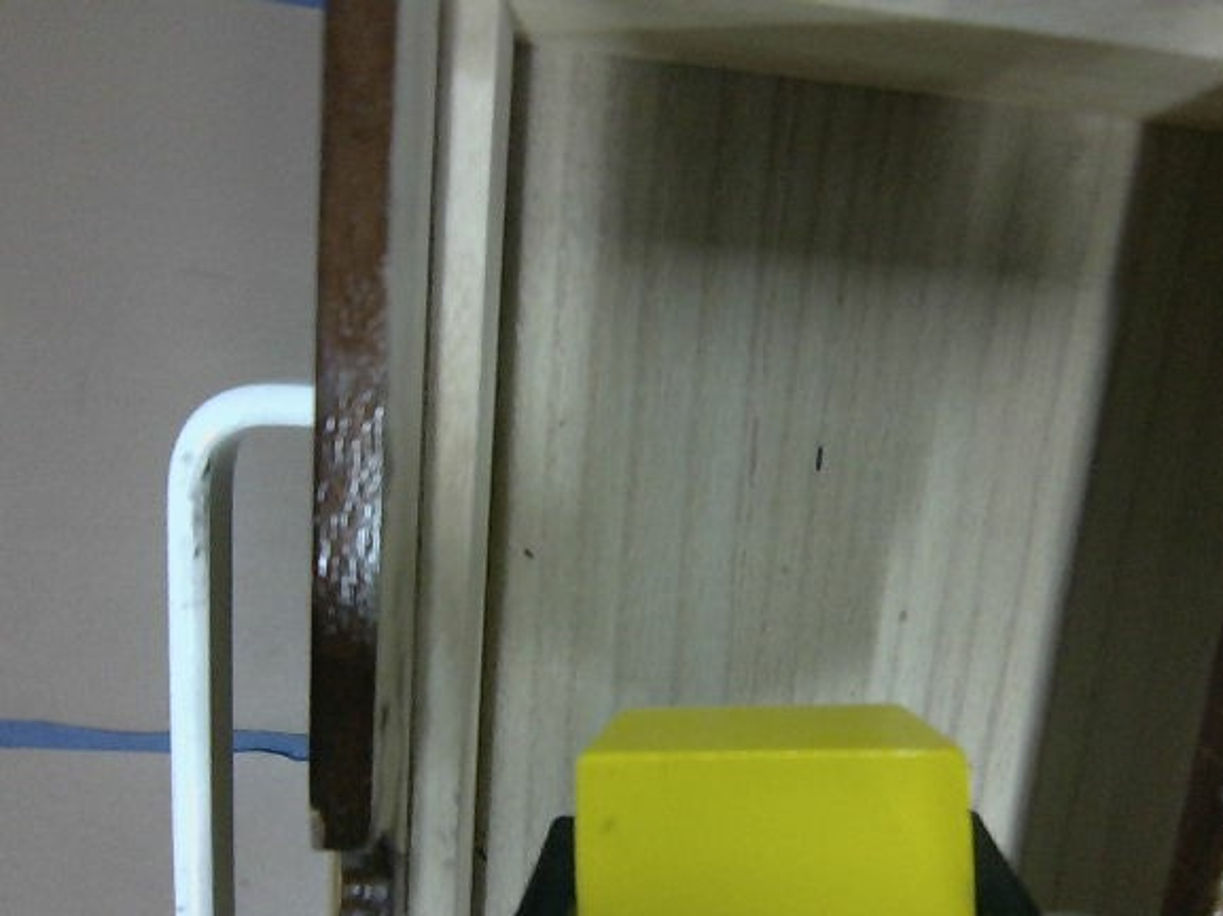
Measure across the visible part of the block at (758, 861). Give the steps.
Real size ≈ 5.1 cm
Edges: (577, 861), (971, 861)
Size in the image = 971 - 577 = 394 px
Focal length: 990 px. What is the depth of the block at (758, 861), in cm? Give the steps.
Depth = focal length · real size / size in the image = 990 · 5.1 / 394 = 12.8 cm
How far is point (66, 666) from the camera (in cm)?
33.8
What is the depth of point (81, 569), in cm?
33.0
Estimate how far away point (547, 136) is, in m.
0.193
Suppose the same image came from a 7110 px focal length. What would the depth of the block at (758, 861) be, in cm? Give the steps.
Depth = focal length · real size / size in the image = 7110 · 5.1 / 394 = 92.0 cm
